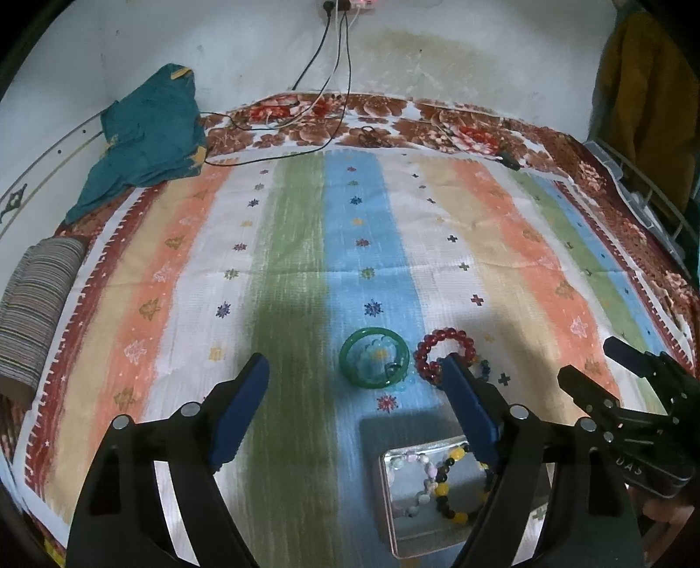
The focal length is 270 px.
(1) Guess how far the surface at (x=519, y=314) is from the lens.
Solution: 12.8 inches.
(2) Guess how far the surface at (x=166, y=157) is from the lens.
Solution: 20.6 inches.
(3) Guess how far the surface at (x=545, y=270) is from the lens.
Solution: 15.1 inches.
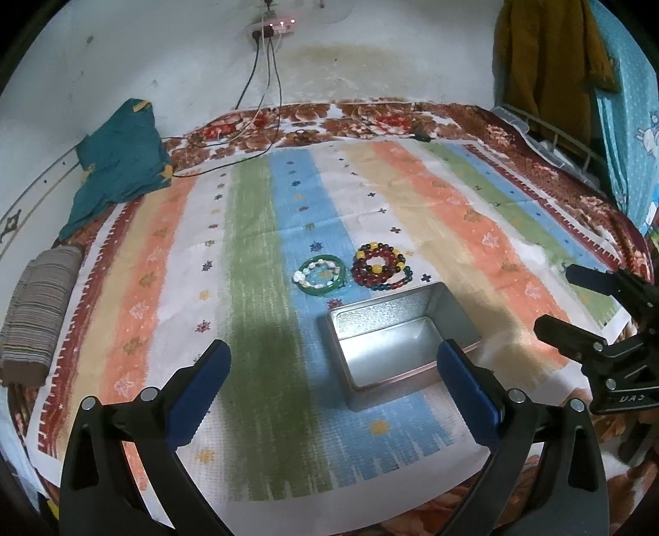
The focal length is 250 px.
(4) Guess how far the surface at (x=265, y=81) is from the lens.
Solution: 30.7 inches.
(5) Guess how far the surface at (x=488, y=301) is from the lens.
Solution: 12.9 inches.
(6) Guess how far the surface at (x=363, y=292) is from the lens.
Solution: 14.0 inches.
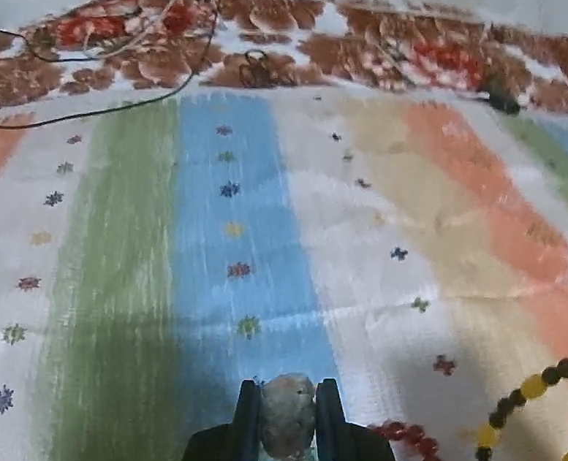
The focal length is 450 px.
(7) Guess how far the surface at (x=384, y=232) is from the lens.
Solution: 16.8 inches.
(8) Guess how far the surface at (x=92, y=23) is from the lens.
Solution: 30.1 inches.
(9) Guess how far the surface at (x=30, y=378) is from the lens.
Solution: 10.9 inches.
